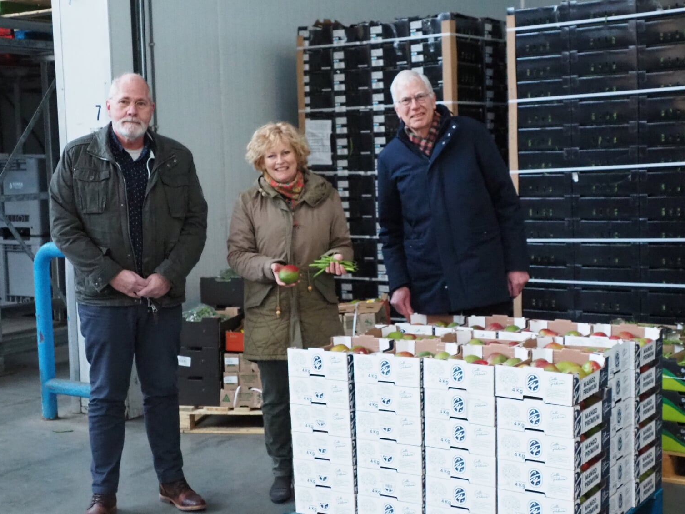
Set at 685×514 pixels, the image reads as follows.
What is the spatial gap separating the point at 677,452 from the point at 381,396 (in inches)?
95.1

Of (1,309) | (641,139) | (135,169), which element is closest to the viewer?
(135,169)

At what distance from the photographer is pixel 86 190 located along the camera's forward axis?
4451 millimetres

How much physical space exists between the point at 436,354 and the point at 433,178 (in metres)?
1.21

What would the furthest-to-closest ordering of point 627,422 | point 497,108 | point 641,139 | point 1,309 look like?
point 1,309 > point 497,108 > point 641,139 > point 627,422

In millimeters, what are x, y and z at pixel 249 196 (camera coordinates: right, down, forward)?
(-459, -298, 4692)

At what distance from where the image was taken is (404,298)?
473 centimetres

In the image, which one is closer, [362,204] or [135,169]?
[135,169]

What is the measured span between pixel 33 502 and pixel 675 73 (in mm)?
4821

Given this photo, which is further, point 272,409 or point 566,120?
point 566,120

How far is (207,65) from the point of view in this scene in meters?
7.24

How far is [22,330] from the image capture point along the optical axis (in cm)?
1078

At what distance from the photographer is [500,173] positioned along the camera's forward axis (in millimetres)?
4674

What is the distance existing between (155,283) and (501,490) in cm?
196

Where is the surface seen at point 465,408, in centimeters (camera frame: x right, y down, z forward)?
(43, 53, 335)

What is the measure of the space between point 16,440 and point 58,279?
4.83 m

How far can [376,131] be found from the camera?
25.4 feet

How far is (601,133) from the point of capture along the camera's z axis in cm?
667

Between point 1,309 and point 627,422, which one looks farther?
point 1,309

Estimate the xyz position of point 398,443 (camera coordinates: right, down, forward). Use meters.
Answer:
(0.21, 0.68, 3.48)

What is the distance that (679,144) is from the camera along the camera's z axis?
6395 millimetres

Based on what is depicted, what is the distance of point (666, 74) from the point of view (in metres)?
6.39

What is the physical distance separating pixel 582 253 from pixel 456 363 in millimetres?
3756
